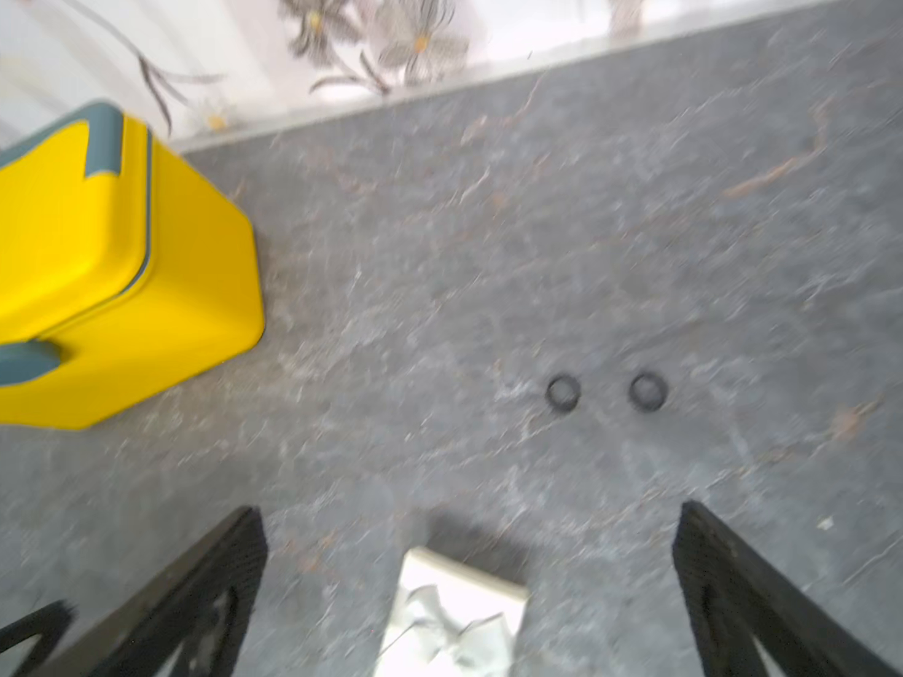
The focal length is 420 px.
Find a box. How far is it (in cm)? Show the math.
Position in the image: (457, 610)
Edge pixels: (391, 610), (515, 642)
Apparent span = √((515 - 391)² + (642 - 610)²) = 128 px
Actual span ≈ 7.1 cm
Distance = focal length · actual span / apparent span = 420 · 7.1 / 128 = 23.3 cm
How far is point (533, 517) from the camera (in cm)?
27.3
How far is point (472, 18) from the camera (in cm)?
40.5
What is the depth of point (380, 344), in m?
0.347
